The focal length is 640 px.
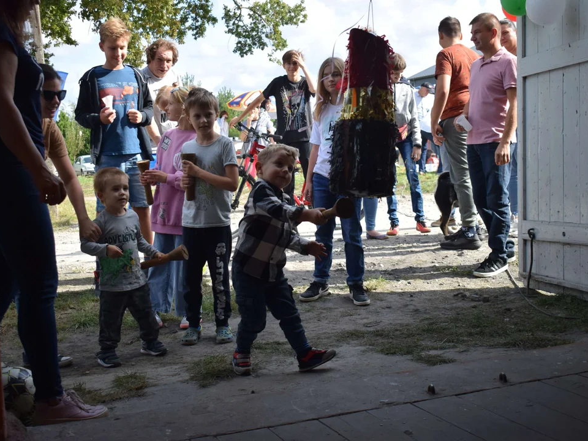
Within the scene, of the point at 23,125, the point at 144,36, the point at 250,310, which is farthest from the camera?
the point at 144,36

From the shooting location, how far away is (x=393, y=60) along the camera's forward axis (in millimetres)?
2516

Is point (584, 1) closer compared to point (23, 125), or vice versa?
point (23, 125)

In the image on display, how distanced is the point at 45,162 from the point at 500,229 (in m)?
4.12

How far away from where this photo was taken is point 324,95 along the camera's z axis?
15.9 ft

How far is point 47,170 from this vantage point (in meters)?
2.51

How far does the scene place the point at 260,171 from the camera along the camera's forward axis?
3.52 metres

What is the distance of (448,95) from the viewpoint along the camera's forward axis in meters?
6.48

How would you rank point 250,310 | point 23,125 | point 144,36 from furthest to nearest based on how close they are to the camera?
point 144,36 > point 250,310 > point 23,125

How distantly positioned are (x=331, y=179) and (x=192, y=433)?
3.60 feet

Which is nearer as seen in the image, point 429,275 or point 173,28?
point 429,275

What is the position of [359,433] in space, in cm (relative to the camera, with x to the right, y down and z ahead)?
(24, 79, 239)

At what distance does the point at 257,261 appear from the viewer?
339cm

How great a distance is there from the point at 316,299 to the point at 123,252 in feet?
6.22

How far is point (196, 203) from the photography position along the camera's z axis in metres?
4.13

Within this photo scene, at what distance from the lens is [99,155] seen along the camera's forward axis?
5.17m

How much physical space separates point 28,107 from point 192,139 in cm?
181

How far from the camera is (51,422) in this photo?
8.63 ft

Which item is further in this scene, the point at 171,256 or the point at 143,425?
the point at 171,256

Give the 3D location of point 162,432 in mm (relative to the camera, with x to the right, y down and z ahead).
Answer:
(-498, 799, 2434)

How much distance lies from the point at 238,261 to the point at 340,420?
1173 mm

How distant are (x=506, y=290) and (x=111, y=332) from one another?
3126mm

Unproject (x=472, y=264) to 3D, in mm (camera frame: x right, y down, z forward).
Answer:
(1745, 428, 6288)
